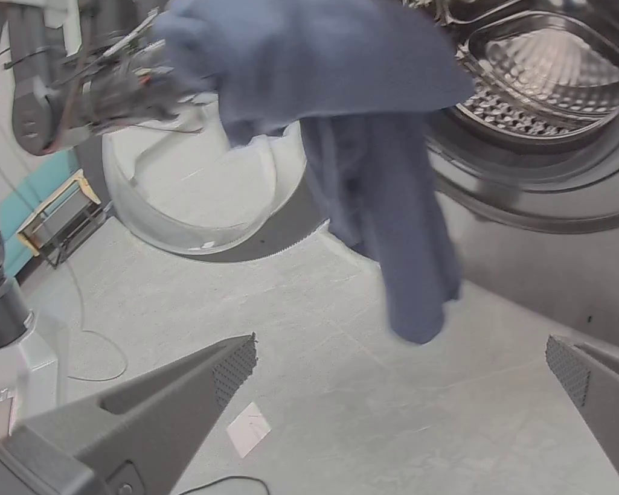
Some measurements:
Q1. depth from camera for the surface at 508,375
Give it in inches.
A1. That's 17 inches.

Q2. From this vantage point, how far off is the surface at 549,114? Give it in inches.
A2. Maybe 16 inches.

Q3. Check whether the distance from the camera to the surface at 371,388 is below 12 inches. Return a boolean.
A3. false

